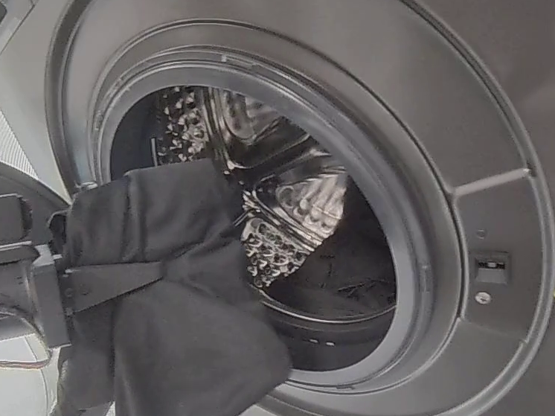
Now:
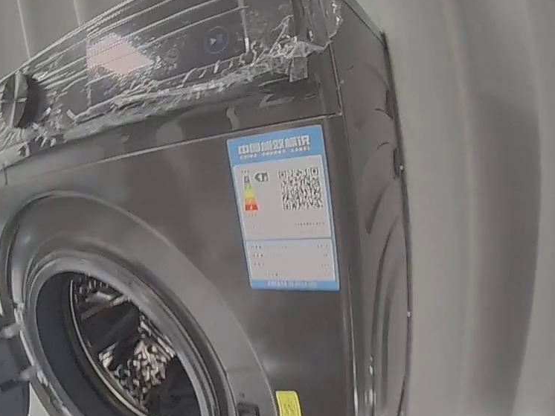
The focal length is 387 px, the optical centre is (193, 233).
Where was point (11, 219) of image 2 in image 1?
[52, 53]
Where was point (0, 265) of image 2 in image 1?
[54, 135]
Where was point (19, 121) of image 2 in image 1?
out of view
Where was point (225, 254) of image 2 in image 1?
out of view
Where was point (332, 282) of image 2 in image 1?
out of view
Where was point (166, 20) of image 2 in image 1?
out of view
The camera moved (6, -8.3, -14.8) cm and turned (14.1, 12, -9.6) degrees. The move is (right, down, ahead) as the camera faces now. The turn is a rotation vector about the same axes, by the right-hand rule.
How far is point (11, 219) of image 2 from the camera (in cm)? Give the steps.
In image 1: (52, 53)
Lens distortion: too large to triangulate
Depth ≈ 46.4 cm
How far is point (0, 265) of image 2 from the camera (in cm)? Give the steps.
In image 1: (54, 135)
Lens distortion: too large to triangulate
Depth ≈ 52.8 cm
